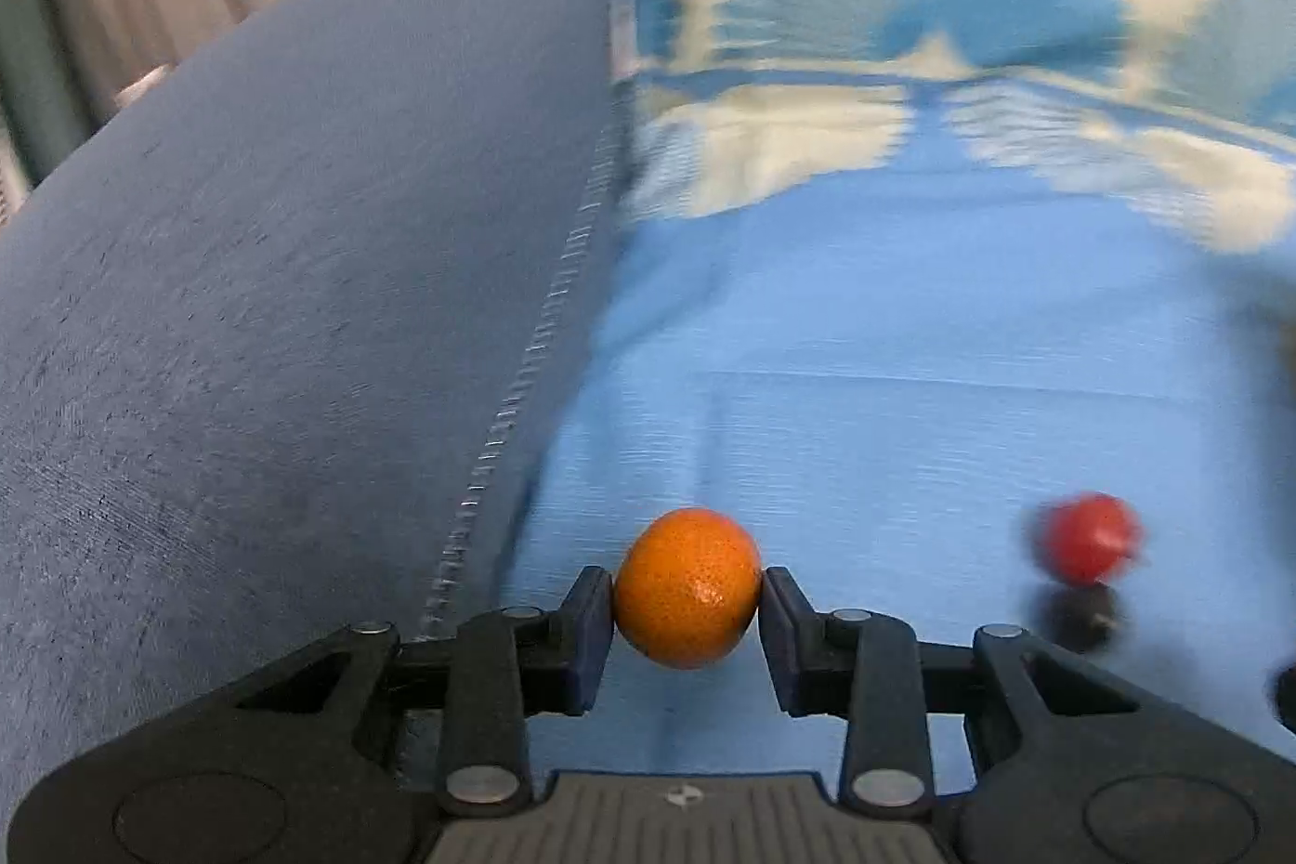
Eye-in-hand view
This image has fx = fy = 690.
Q: Which way does the dark fruit at column 1080, row 614 slide in the picture if it's pulled away from the small orange fruit at column 688, row 588, right or left?
(A) left
(B) right
A: (B)
Q: Sweeping your eyes across the image from left to right, which do you reach first, the tomato at column 1087, row 536 or the small orange fruit at column 688, row 588?
(A) the small orange fruit
(B) the tomato
A: (A)
Q: Pushed sideways the short way to the frame's border, which border does the dark fruit at column 1080, row 614 hit, left or right?
(A) left
(B) right
A: (B)
